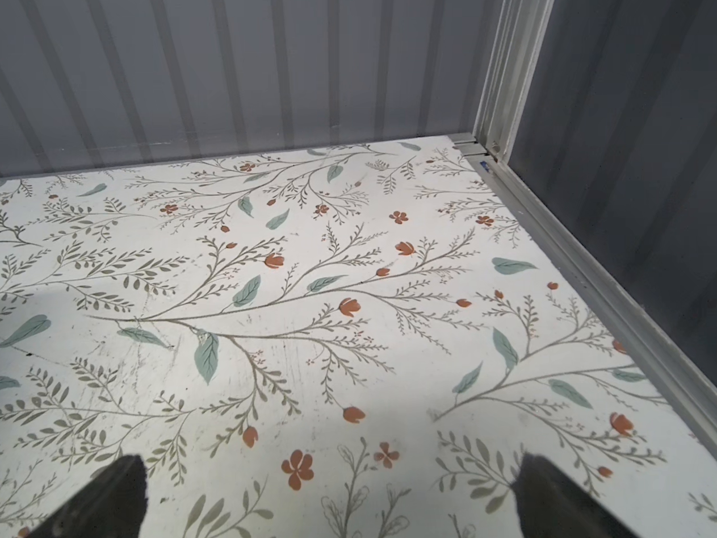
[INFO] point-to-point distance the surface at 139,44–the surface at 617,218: 0.476 m
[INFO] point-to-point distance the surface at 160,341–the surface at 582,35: 0.428 m
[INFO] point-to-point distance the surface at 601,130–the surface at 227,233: 0.340 m
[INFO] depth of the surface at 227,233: 0.322 m
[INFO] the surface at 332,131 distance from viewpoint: 0.467 m
